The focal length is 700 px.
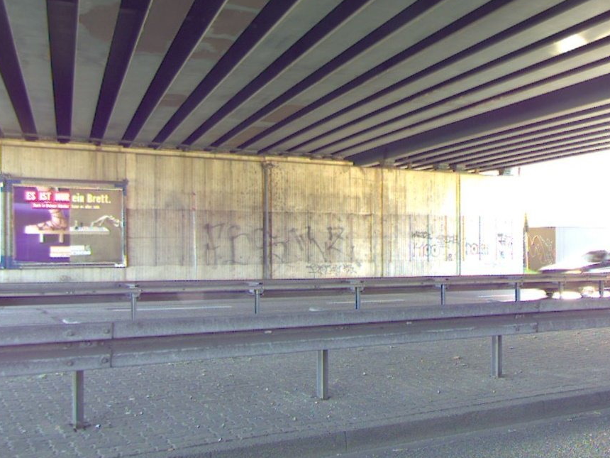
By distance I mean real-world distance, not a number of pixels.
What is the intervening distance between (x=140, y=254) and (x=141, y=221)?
1.13 m

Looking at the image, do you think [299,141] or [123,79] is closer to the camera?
[123,79]

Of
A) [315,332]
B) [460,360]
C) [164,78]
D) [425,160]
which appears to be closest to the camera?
[315,332]

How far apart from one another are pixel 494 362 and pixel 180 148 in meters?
21.2

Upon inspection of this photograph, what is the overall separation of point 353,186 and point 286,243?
389cm

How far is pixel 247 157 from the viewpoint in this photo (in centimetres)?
2745

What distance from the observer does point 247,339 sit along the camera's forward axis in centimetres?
518

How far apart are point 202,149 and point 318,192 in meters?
5.10

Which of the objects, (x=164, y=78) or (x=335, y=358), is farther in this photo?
(x=164, y=78)

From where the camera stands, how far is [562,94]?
19.7 meters

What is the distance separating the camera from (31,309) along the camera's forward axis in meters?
16.1

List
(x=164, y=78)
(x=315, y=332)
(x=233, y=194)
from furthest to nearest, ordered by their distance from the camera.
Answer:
1. (x=233, y=194)
2. (x=164, y=78)
3. (x=315, y=332)

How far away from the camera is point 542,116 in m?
22.1

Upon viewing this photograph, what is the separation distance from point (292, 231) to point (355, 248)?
3.10 m

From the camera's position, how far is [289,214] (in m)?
28.2

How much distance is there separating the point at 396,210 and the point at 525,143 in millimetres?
6236

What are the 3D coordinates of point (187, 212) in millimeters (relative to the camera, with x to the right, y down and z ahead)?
(-4350, -575, 26346)

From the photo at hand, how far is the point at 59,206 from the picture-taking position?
79.6ft

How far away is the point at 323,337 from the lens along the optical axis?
5.47 m

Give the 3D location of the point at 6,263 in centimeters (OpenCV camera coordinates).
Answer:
(-979, 110, 2359)

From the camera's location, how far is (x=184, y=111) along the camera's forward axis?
68.7 feet

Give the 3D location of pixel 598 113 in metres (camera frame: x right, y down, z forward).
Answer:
(8.96, -3.40, 20.88)
